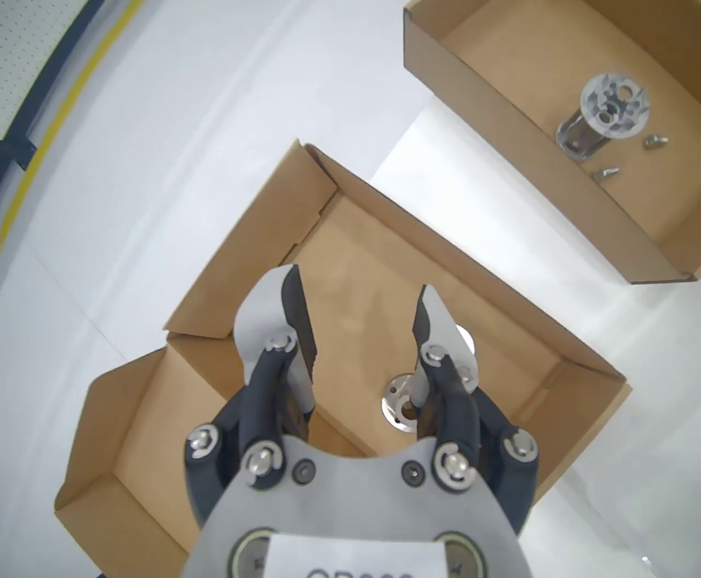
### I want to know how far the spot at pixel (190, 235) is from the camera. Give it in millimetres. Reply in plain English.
Its depth is about 887 mm.

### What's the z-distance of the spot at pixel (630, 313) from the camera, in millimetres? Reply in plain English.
229 mm or so.

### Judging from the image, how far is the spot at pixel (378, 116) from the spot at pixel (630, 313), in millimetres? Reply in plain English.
About 820 mm, straight-line.

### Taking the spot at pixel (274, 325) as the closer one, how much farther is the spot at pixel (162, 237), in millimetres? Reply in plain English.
798 mm behind.

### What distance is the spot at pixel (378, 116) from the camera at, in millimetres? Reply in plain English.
Somewhere near 799 mm.

